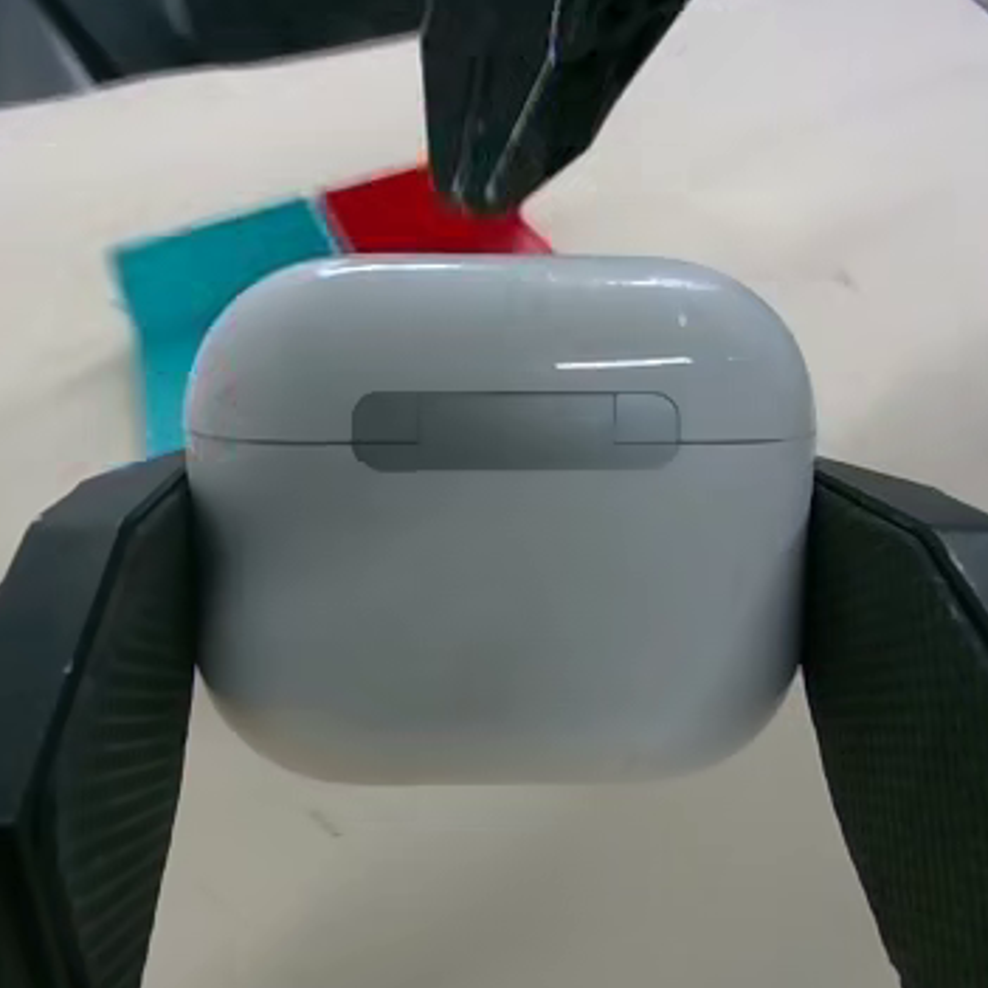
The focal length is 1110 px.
**Question:** Am I right that the white case at pixel (502,505) is wider than 0.079 m?
**Answer:** no

